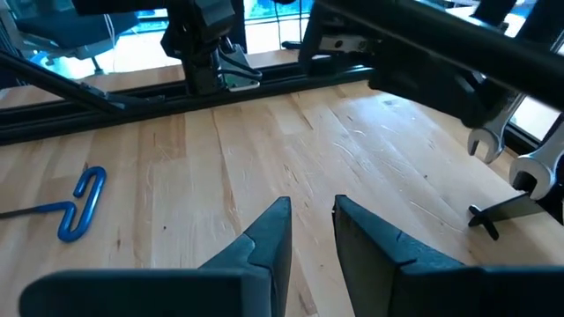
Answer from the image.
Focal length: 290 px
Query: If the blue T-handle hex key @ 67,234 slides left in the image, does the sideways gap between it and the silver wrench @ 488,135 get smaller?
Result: no
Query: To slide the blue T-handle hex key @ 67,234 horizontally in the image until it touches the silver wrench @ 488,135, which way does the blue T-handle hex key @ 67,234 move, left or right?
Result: right
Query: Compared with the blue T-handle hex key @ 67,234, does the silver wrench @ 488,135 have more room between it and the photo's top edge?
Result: no
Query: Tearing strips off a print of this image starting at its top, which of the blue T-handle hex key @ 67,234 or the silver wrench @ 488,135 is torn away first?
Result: the silver wrench
